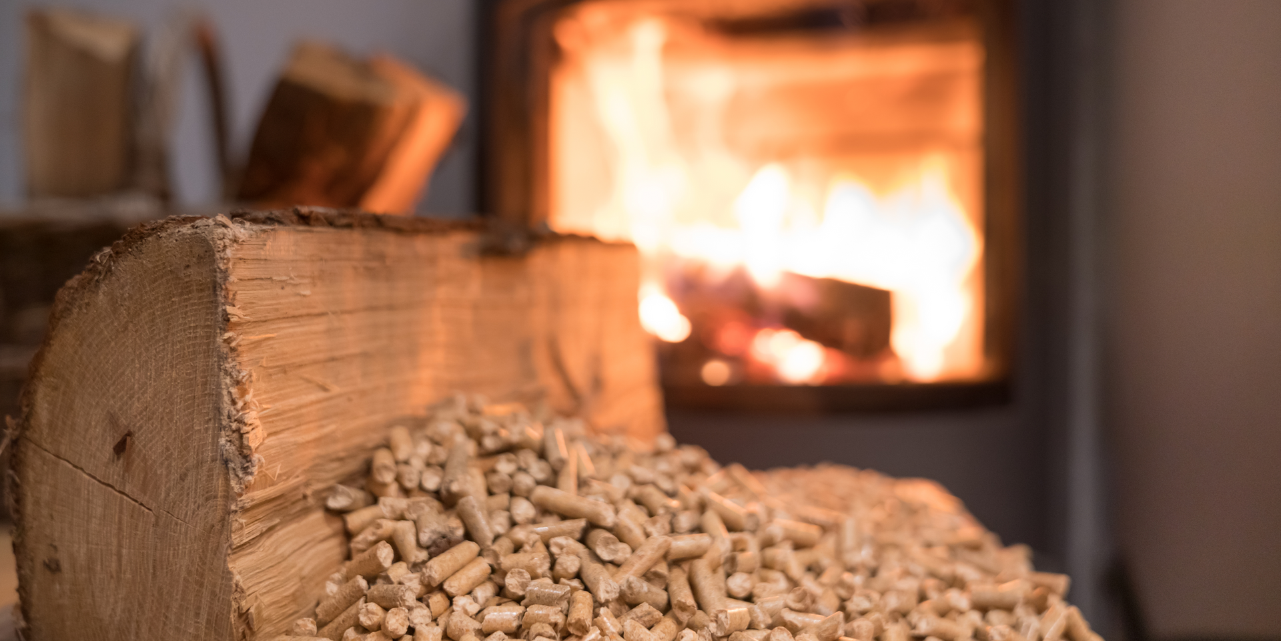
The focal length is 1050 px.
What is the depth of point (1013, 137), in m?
0.737
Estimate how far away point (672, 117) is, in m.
0.852
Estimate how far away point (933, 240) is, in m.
0.789
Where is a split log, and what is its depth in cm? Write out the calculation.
Position in the image: (350, 132)
Opposite edges: (250, 155), (465, 107)
Span in the image = sqrt((465 - 250)^2 + (155 - 107)^2) = 220 px
Physical span ≈ 15.0 cm
Depth = focal length * physical span / span in the image = 1050 * 15.0 / 220 = 71.6 cm
